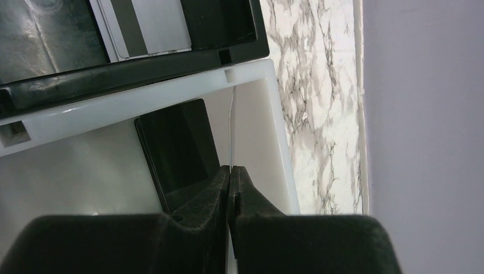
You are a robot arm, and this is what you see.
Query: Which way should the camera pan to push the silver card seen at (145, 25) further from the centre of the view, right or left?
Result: right
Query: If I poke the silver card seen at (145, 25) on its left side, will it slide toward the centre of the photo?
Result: yes
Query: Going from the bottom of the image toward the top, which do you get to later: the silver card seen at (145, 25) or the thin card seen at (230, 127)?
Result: the silver card
